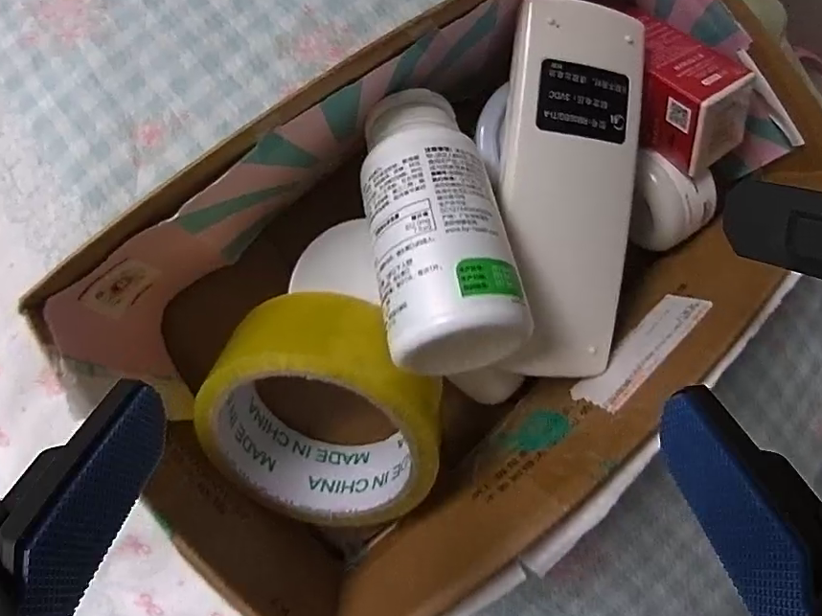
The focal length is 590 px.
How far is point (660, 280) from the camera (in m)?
0.27
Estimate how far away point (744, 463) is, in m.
0.08
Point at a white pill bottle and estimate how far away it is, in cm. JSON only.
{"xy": [440, 233], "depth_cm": 19.3}
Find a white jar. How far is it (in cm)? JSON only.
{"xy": [670, 204], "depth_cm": 25.5}
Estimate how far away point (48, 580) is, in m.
0.06
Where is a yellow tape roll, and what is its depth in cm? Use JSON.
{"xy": [320, 400], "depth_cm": 26.5}
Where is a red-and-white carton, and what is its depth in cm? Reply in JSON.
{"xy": [689, 94], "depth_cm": 22.3}
